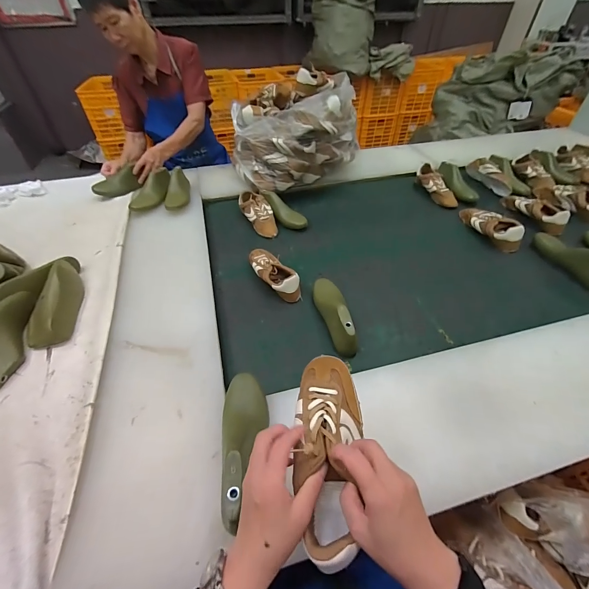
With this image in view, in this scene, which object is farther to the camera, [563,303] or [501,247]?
[501,247]

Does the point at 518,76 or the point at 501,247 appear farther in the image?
the point at 518,76

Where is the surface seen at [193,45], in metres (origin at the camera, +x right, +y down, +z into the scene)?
(-0.408, -1.002, 1.202)

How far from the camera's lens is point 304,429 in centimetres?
33.5

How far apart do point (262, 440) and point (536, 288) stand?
2.889 ft

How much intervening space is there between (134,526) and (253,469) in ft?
0.919

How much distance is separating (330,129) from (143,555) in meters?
1.150

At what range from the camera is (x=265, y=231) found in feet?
3.278

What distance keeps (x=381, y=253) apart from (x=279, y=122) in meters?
0.563

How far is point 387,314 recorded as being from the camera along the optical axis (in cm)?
78.5

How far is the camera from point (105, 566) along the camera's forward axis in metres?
0.405

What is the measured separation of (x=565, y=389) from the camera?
558 mm

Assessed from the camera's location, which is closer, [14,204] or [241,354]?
[241,354]

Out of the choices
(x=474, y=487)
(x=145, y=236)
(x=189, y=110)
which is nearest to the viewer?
(x=474, y=487)

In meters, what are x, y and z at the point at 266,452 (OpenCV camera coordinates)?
(-0.029, 0.164, 0.309)

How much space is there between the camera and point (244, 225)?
1.046m

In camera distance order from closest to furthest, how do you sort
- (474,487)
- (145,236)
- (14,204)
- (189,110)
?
1. (474,487)
2. (145,236)
3. (14,204)
4. (189,110)

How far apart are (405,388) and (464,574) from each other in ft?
1.142

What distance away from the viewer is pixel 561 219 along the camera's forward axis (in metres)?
0.991

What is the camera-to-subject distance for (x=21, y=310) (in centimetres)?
65.7

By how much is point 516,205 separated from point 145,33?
1517 mm

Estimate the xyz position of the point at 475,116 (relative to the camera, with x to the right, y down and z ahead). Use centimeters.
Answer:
(99.8, -98.1, 164.5)

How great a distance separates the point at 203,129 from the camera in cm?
132.6
